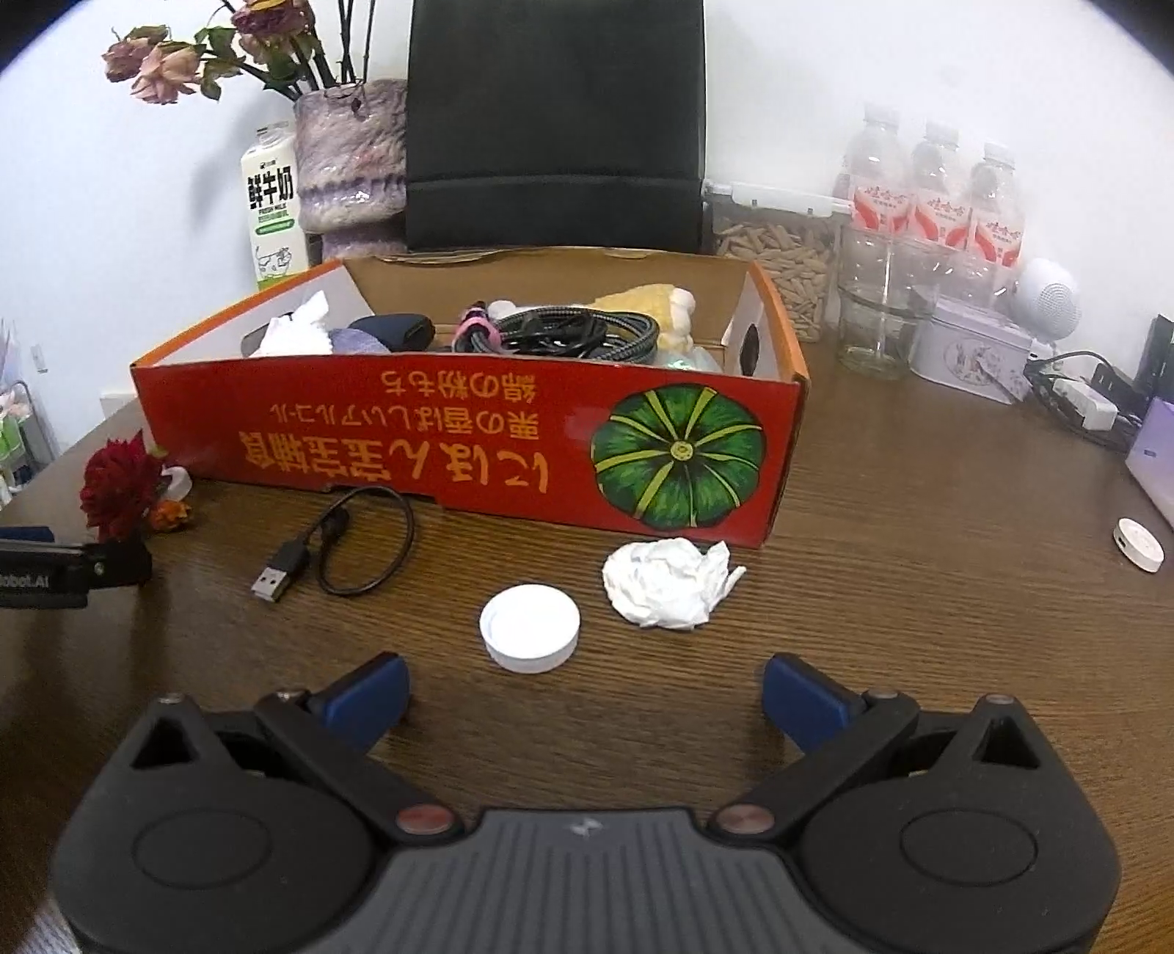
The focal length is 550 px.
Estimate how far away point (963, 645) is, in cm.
16.2
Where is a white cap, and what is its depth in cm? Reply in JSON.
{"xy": [527, 624], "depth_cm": 16.2}
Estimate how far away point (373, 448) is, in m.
0.205
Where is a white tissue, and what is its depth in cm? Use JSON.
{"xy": [670, 584], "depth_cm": 16.5}
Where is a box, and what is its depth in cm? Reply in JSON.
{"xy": [629, 448], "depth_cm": 18.3}
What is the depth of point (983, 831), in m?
0.044
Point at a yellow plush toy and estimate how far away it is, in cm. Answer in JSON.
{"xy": [670, 306], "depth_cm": 26.8}
